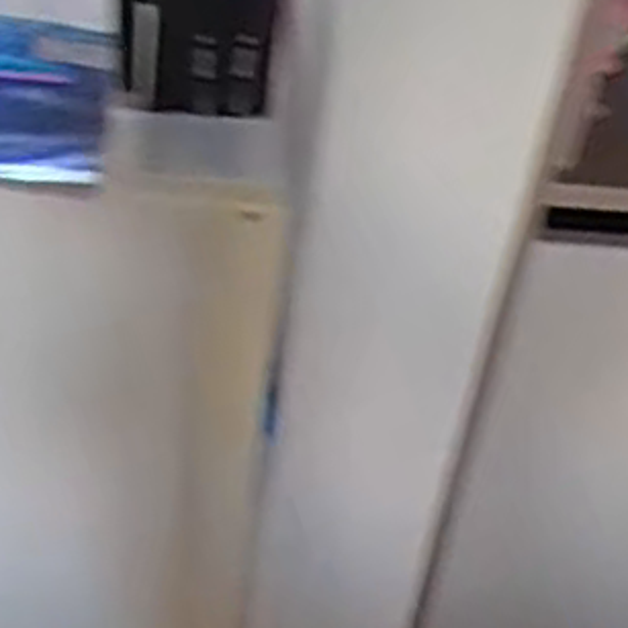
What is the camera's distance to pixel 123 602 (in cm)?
118.6

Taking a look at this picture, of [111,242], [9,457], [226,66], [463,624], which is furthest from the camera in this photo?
[463,624]

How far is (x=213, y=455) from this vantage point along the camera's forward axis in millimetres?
1081

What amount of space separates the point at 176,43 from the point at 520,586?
1.992ft

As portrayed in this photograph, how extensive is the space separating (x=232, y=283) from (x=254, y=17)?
0.724 feet

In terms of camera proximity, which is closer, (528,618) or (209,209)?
(209,209)

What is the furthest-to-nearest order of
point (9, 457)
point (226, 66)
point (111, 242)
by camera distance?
point (9, 457) → point (111, 242) → point (226, 66)

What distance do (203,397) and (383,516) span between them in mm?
204

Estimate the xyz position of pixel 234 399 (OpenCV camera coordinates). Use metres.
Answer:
(-0.062, 0.067, 1.035)

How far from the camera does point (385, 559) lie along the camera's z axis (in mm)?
1157

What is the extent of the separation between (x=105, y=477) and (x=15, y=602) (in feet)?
0.54

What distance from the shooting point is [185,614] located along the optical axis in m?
1.20

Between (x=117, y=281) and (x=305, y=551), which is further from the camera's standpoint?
(x=305, y=551)

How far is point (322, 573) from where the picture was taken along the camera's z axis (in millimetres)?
1175

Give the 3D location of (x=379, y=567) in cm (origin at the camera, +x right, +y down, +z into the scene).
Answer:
(5.8, 22.4, 116.4)

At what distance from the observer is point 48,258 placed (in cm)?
91.1

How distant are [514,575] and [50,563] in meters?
0.41

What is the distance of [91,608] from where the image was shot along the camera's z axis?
1.19 m

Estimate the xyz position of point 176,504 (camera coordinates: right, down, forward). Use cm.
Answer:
(-11.5, 16.1, 112.3)

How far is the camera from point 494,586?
1.17 meters

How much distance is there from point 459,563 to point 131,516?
287mm

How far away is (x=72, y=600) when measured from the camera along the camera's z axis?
1.18m
